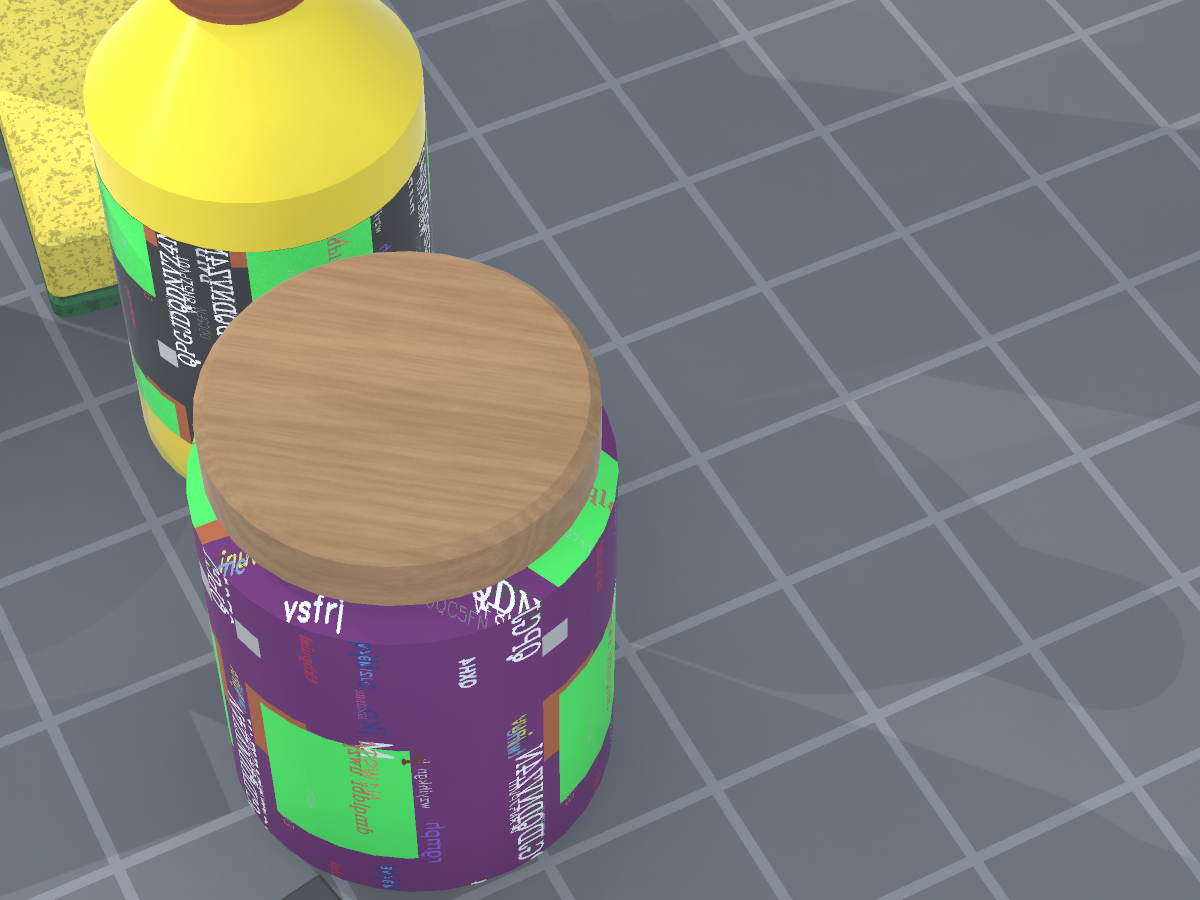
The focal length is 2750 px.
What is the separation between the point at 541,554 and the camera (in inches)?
18.25

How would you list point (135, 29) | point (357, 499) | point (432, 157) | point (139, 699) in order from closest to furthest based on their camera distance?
point (357, 499) < point (135, 29) < point (139, 699) < point (432, 157)

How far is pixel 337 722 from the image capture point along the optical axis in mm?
483

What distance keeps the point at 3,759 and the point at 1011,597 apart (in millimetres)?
210

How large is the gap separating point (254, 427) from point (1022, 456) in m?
0.204

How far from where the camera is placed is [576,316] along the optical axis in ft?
2.052

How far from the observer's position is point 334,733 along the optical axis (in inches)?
19.13

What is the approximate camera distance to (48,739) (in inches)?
21.80

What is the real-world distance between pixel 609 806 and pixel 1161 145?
228mm

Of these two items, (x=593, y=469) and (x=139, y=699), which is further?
(x=139, y=699)

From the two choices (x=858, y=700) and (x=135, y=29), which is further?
(x=858, y=700)

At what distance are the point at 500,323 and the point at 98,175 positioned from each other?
108 millimetres

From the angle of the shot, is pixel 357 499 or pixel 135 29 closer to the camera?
pixel 357 499

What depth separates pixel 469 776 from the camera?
497mm

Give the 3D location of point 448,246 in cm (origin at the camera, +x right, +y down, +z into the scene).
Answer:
(-3.5, -4.7, 63.9)

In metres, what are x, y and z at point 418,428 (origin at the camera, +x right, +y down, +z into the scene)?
(-0.031, -0.004, 0.464)

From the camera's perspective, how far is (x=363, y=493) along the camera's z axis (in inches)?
17.94

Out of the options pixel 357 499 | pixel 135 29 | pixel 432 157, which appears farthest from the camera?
pixel 432 157

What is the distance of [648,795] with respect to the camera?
1.794 feet

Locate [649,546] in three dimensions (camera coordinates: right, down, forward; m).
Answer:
(0.011, 0.021, 0.585)

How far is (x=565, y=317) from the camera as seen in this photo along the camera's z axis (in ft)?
1.581

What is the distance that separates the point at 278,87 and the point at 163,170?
0.090 feet

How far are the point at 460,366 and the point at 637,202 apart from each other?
0.183 metres
